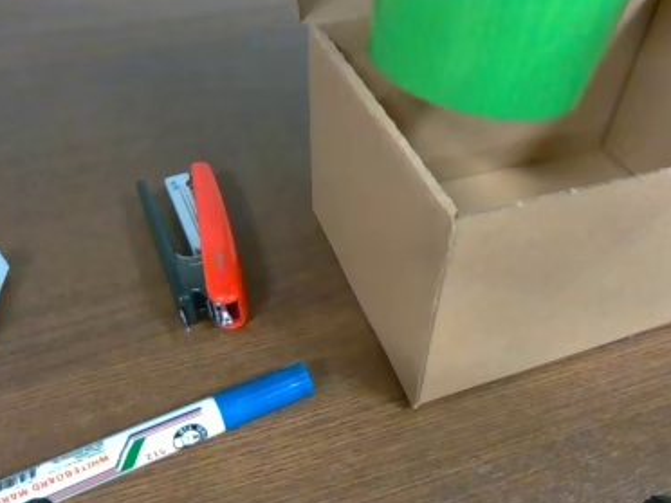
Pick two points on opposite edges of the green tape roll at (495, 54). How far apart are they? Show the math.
Actual size ≈ 8.0 cm
Opposite edges: (372, 57), (601, 57)
Apparent size = 601 − 372 = 229 px
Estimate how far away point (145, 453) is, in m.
0.21
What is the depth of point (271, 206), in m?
0.32
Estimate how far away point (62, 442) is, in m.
0.23
